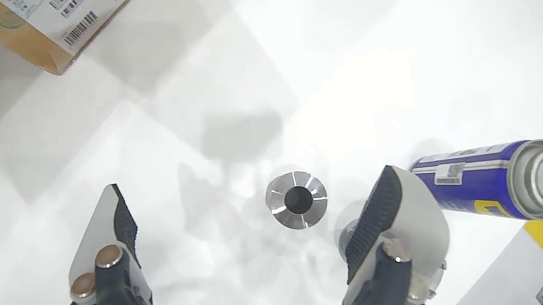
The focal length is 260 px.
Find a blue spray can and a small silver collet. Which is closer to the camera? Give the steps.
Blue spray can: at (496, 182), depth ≈ 13.5 cm
Small silver collet: at (296, 201), depth ≈ 17.0 cm
Depths: 13.5 < 17.0
Answer: blue spray can
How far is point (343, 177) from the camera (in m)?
0.221
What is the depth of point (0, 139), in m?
0.227
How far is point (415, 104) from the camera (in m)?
0.224
